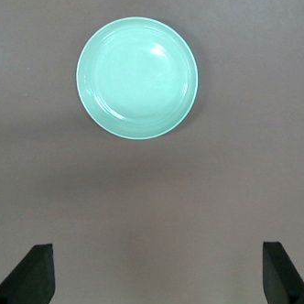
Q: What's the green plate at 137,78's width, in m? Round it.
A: 0.20 meters
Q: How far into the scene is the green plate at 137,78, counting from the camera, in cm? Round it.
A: It's roughly 59 centimeters from the lens.
